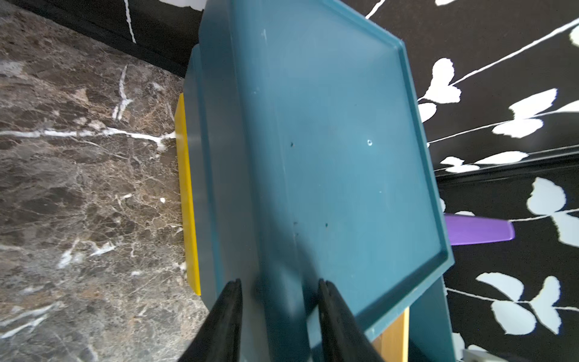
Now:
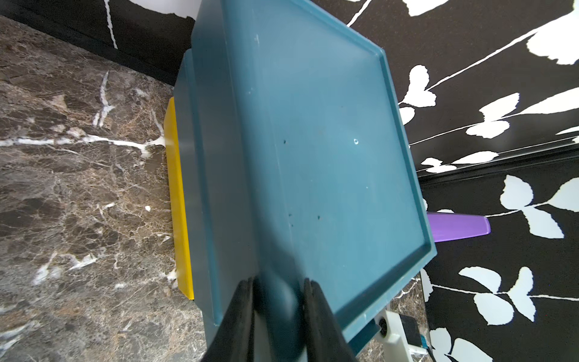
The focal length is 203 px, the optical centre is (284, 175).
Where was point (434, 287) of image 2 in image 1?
[449, 291]
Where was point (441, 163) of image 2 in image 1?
[463, 162]
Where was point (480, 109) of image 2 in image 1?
[510, 107]
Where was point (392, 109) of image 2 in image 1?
[411, 106]
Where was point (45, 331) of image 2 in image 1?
[68, 311]
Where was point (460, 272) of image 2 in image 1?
[478, 278]
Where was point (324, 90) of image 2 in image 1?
[340, 87]
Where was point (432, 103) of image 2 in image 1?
[456, 99]
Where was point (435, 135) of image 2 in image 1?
[457, 133]
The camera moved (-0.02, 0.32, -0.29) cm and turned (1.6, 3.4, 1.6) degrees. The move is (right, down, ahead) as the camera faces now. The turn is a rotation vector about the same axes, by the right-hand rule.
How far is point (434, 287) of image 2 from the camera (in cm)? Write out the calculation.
Match in image 1: (449, 291)
Lens distortion: small, but non-square pixels can throw off triangulation
Estimated depth ≈ 67.6 cm
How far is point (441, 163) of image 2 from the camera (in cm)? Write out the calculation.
Match in image 1: (463, 162)
Lens distortion: small
With the camera's turn undone = (463, 162) rotated by (-1.6, -3.4, -1.6) degrees = (442, 164)
Parallax in x = 442 - 441 = 1 px, too small to triangulate
Estimated depth ≈ 62.8 cm
